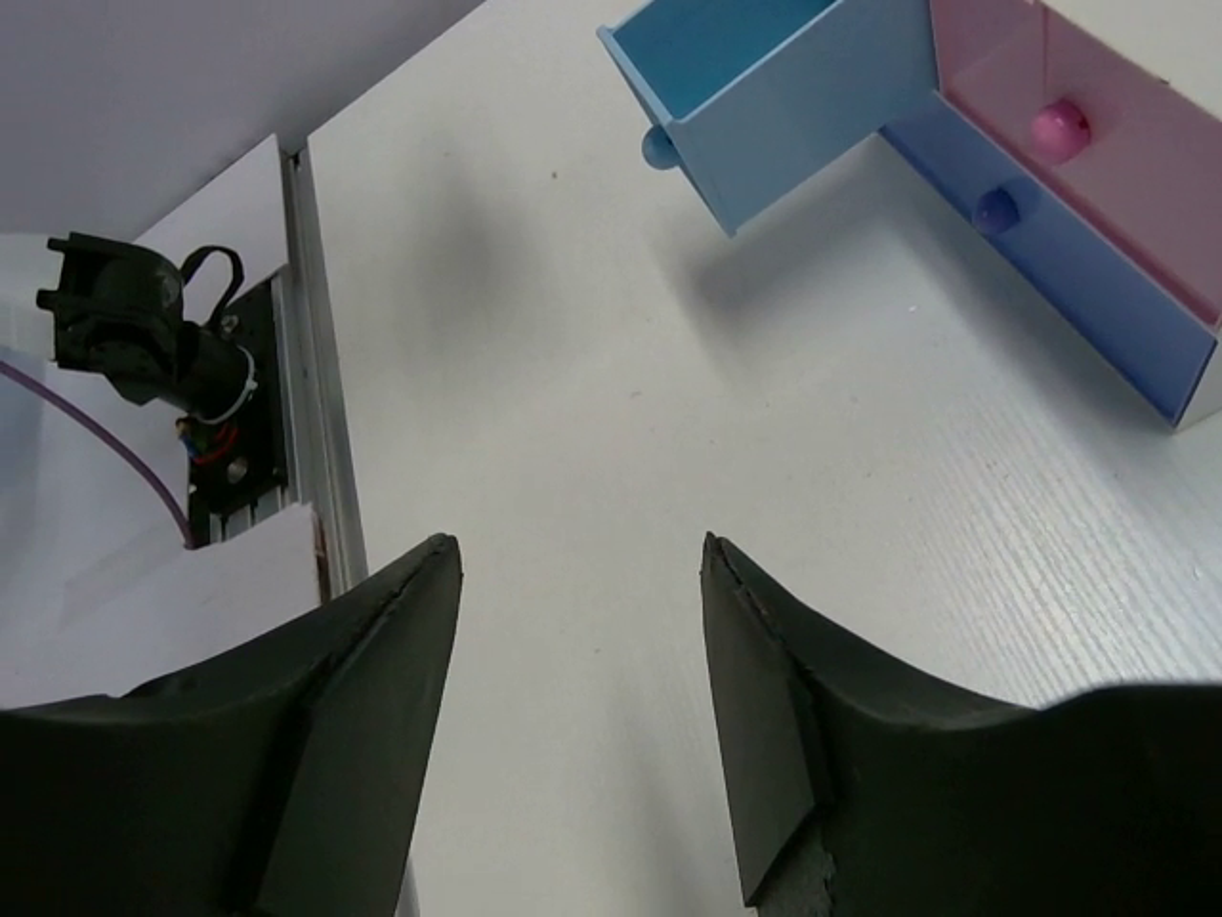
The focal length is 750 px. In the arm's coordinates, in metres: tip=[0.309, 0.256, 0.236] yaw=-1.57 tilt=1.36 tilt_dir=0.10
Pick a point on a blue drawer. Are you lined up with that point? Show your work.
Blue drawer: pixel (757, 90)
Going straight down, the gripper lands at: (804, 704)
Gap right in the picture ≈ 0.035 m, ignoring height (the point only appears left of the landing spot because of the viewpoint)
Gap up in the picture ≈ 0.198 m
Picture right, in the arm's axes = (cos(yaw), sin(yaw)) = (cos(-1.57), sin(-1.57)) = (0.001, -1.000)
Picture up, in the arm's axes = (-sin(yaw), cos(yaw)) = (1.000, 0.001)
Move = gap right × picture right + gap up × picture up = 0.035 × (0.001, -1.000) + 0.198 × (1.000, 0.001) = (0.198, -0.035) m
Goal = tip + move = (0.309, 0.256) + (0.198, -0.035) = (0.507, 0.221) m
Distance to move = √(0.198² + (-0.035)²) = 0.201 m
Lined up (within 0.02 m)? 0.201 ≥ 0.02, so no
